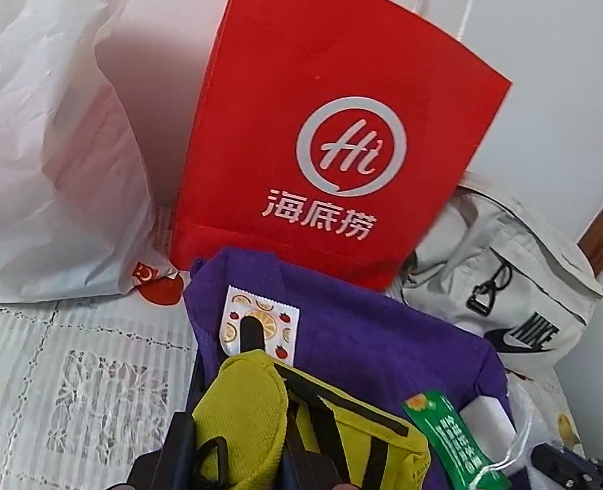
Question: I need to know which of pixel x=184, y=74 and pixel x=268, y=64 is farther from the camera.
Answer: pixel x=184, y=74

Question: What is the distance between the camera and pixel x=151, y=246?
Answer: 30.7cm

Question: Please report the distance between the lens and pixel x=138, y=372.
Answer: 23.0cm

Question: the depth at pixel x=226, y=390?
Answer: 11.1cm

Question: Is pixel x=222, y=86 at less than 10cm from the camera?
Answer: no

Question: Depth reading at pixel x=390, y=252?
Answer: 35.2cm

